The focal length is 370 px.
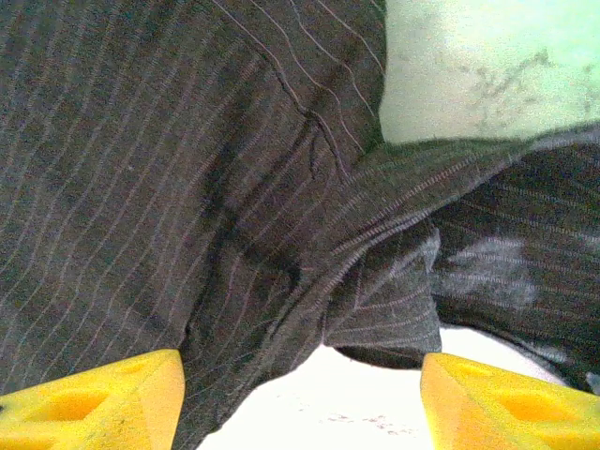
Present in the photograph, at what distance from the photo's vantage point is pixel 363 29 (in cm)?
15.5

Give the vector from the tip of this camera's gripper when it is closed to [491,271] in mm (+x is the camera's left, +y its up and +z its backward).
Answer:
(-87, 16, -75)

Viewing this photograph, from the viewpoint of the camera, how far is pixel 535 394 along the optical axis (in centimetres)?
6.9

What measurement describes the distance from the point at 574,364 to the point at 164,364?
7.50 inches

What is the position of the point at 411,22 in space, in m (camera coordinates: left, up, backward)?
(-0.049, 0.091, -0.162)

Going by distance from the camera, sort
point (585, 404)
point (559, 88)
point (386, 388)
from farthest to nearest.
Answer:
point (386, 388) > point (559, 88) > point (585, 404)

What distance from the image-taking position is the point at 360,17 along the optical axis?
0.15 m

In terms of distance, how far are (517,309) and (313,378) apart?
113 millimetres

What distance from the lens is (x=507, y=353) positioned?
187mm

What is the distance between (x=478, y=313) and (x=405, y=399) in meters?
0.07

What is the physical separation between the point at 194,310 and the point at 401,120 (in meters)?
0.14

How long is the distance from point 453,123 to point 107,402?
167mm

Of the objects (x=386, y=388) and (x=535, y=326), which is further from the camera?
(x=386, y=388)

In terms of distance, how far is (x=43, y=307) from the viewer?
0.671 feet

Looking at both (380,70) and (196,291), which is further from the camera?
(196,291)

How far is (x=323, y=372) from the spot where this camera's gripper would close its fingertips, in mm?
125

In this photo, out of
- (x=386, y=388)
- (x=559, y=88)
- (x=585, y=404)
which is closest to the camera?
(x=585, y=404)

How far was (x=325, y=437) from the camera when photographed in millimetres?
218

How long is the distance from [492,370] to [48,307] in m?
0.22

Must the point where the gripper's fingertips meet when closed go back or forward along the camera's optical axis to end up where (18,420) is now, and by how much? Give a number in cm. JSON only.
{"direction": "back", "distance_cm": 3.4}

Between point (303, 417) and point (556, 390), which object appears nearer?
point (556, 390)

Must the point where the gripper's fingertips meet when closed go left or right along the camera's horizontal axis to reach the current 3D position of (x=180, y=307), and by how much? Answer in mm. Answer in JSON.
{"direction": "left", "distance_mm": 63}

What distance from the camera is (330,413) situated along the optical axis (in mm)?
214

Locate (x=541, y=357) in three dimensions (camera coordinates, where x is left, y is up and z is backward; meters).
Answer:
(-0.118, -0.063, -0.179)

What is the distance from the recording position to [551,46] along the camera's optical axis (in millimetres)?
155

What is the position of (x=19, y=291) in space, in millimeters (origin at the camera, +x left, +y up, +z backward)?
(156, -35, -204)

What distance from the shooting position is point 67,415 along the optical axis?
0.07m
